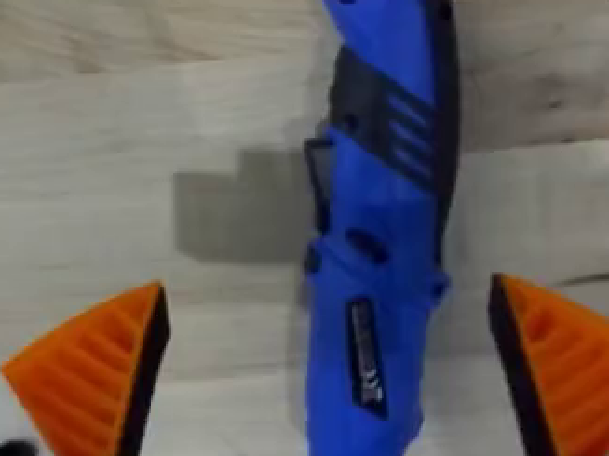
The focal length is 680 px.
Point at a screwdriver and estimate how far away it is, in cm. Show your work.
Pixel: (377, 263)
Opposite edges: (308, 248), (442, 254)
Size in pixels = √((442 - 308)² + (254 - 248)²) = 134 px
Physical size ≈ 5.0 cm
Distance from the camera = focal length × physical size / size in pixels = 680 × 5.0 / 134 = 25.4 cm
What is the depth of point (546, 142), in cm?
27.1
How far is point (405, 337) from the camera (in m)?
0.259
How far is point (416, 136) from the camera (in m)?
0.235
